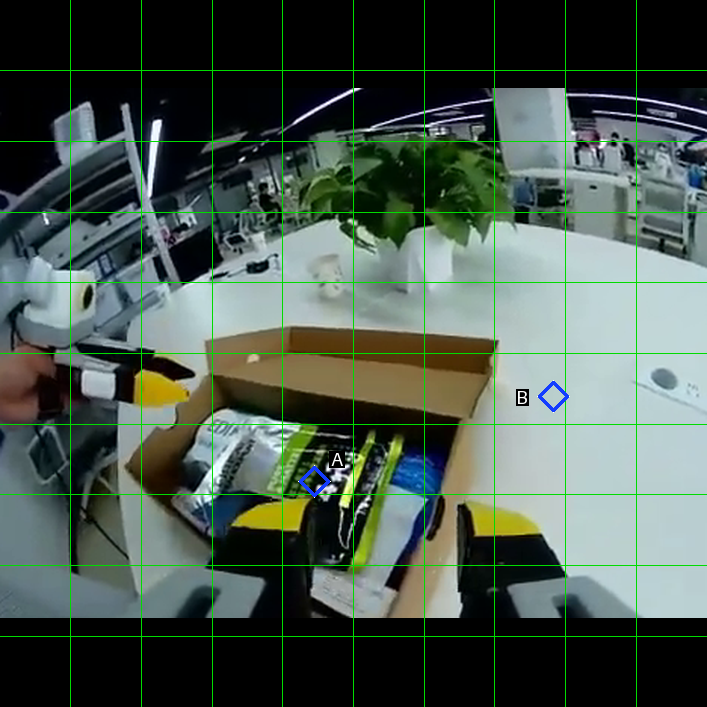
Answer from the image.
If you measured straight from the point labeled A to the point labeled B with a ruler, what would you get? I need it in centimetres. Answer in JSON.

{"answer_cm": 26.2}

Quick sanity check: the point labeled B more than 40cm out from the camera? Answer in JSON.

{"answer": false}

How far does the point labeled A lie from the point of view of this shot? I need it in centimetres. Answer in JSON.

{"answer_cm": 21.7}

